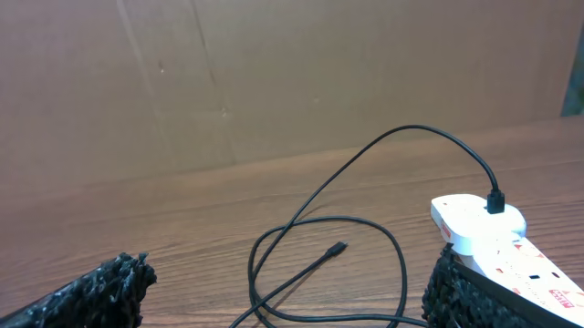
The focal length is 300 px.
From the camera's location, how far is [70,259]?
0.444 meters

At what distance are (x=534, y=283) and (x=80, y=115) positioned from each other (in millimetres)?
791

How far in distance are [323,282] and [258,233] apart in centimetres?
12.9

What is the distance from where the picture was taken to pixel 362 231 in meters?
0.381

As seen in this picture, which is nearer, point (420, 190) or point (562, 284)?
point (562, 284)

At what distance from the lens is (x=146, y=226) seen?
491mm

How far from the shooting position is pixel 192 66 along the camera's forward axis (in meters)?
0.581

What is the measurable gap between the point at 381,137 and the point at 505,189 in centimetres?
21.5

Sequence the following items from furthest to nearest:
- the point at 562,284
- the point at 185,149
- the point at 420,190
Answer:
1. the point at 185,149
2. the point at 420,190
3. the point at 562,284

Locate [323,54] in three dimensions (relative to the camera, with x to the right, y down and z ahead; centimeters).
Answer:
(6.4, -20.4, 55.6)

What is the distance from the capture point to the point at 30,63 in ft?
1.958

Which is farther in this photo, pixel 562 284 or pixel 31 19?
pixel 31 19

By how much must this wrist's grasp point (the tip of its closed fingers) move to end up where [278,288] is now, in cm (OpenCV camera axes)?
(-1.1, 10.0, 22.2)

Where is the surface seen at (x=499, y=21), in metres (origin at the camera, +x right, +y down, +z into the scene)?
(0.370, -0.249, 0.515)

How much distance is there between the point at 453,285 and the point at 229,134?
585 millimetres

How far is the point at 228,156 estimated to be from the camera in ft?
2.145

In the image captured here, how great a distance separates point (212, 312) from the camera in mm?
312

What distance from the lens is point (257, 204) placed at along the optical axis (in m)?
0.488

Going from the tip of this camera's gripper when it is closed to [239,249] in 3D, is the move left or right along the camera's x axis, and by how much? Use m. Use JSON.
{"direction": "left", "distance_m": 0.066}

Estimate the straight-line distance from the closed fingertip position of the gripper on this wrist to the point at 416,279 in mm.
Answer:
259

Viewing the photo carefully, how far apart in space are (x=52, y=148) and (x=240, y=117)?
0.449 metres

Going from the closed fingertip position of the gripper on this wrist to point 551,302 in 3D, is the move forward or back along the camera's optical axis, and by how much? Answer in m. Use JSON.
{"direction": "forward", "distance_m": 0.135}

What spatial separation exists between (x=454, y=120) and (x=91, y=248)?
69.2cm

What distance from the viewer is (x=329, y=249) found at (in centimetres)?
35.7

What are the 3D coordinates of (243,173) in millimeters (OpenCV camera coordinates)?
(-94, 22, 605)

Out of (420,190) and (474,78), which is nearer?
(420,190)

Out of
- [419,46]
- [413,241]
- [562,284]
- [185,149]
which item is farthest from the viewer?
[185,149]
